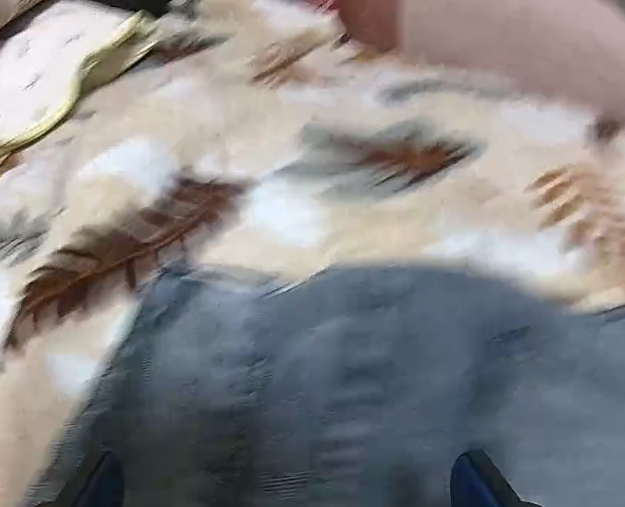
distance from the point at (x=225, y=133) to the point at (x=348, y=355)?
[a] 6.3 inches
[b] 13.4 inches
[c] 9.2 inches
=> c
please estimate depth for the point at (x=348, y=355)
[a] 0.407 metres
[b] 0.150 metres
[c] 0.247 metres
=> b
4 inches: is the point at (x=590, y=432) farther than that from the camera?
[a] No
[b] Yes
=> b
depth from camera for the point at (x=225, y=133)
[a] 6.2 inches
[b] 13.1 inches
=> b
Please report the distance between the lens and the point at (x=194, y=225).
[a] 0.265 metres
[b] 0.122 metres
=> a
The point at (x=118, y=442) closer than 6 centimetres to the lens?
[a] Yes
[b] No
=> b
